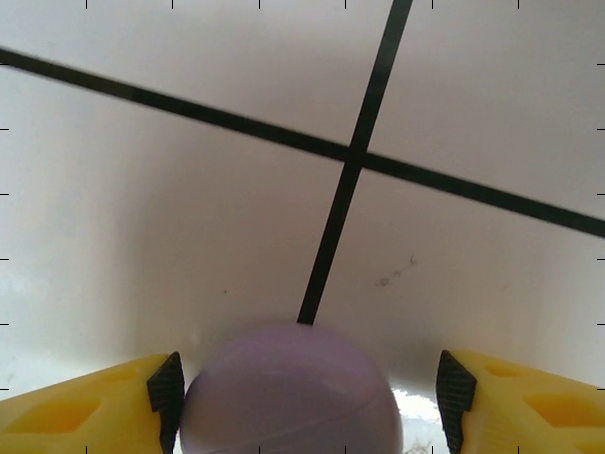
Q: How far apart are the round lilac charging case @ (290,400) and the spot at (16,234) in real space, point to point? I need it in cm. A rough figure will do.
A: 8 cm
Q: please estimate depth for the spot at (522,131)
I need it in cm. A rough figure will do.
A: 9 cm
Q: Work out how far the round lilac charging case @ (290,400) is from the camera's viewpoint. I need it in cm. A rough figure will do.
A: 9 cm
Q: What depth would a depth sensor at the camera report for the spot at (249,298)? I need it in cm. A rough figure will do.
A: 10 cm
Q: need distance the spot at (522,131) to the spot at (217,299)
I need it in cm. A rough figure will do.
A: 8 cm
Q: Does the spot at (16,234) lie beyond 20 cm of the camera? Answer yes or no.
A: No
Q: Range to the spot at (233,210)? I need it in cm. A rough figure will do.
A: 9 cm
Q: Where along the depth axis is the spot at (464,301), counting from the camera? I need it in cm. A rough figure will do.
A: 10 cm
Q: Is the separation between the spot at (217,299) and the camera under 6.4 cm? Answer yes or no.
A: No
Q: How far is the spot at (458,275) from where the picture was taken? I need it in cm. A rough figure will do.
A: 9 cm
